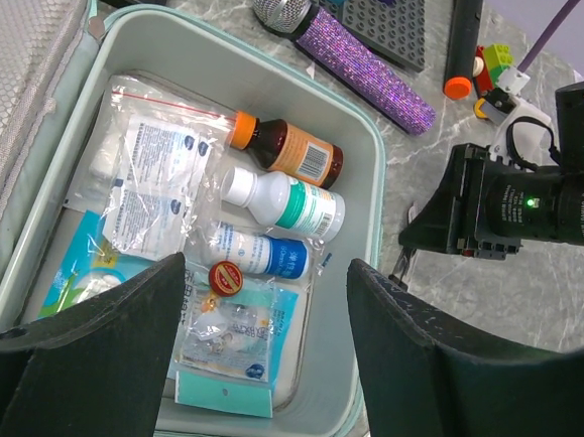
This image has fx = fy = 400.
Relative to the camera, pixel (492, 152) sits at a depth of 34.6cm.
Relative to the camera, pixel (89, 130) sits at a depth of 27.2cm.
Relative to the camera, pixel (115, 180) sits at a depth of 26.6cm.
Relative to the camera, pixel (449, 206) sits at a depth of 36.3cm.
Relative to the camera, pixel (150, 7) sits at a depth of 25.3cm.
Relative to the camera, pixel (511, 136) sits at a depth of 35.0cm.
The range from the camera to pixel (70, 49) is 21.3cm.
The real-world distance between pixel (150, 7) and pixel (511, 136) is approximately 30.9cm.
